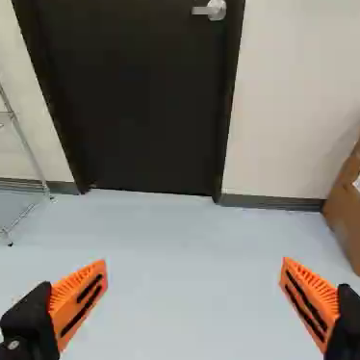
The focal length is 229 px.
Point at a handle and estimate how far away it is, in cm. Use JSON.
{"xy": [212, 9], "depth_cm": 94.7}
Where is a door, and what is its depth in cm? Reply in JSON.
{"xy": [128, 79], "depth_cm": 117.7}
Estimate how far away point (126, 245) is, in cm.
122.0
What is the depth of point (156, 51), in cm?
108.6
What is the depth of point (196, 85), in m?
1.16
